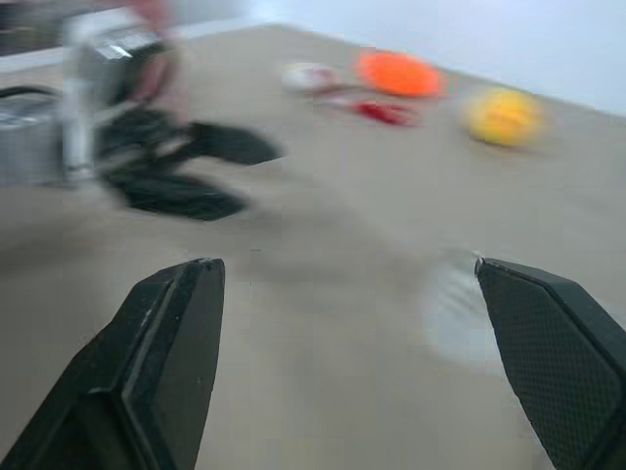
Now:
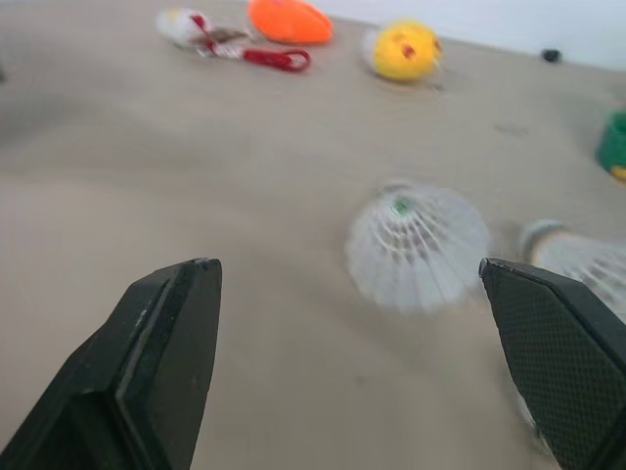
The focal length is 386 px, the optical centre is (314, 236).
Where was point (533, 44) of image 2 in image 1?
out of view
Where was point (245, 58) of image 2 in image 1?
[354, 109]
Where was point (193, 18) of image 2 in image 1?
[317, 71]
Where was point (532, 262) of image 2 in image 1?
hidden
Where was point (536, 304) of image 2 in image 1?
on the gripper
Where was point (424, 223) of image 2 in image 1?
hidden
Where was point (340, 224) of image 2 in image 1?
[416, 277]
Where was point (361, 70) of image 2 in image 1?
[458, 129]
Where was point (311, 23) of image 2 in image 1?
[418, 80]
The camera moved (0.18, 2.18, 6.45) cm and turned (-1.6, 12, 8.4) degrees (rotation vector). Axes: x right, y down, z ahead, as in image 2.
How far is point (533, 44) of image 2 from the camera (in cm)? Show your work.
Match in image 1: out of view, so can't triangulate
Estimated depth: about 49.7 cm
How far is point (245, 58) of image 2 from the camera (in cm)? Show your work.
Match in image 1: (354, 109)
Lens distortion: small
Without the rotation = (354, 109) rotated by (1.6, -12, -8.4) degrees = (253, 98)
Disparity in y = 98 - 58 = 40 px
Pixels from centre = 98 - 236 = -138 px
Depth = (focal length * move down - pixels from centre * move ahead) / disparity = (386 * 2.18 - (-138) * 6.45) / 40 = (841.48 - (-890.1)) / 40 = 1731.58 / 40 = 43.3 cm
